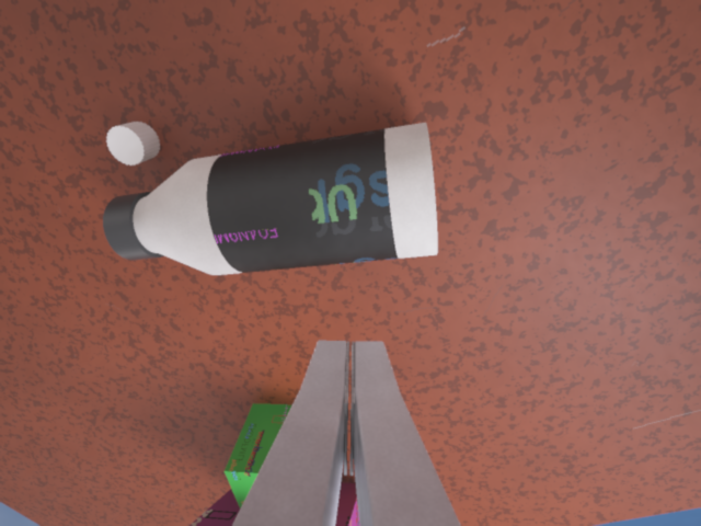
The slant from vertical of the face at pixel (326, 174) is 49 degrees.
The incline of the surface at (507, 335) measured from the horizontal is 0 degrees.
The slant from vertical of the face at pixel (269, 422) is 0 degrees.
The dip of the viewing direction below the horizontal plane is 60 degrees.
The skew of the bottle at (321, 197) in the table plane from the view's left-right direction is 10 degrees.
